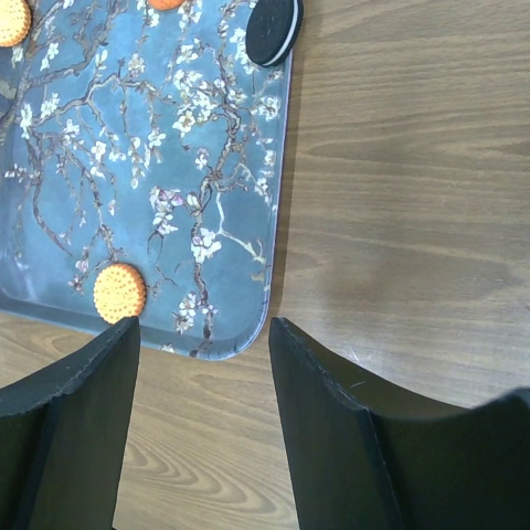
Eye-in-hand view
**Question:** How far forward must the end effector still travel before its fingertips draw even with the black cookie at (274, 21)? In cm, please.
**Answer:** 20.3

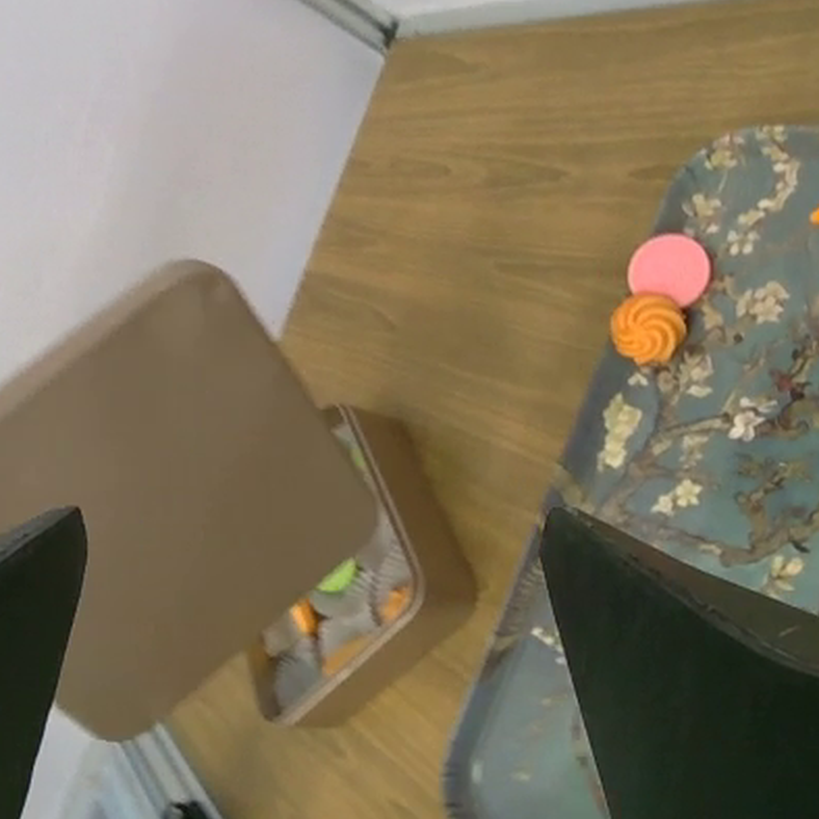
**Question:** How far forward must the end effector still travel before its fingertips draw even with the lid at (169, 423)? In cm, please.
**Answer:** 12.9

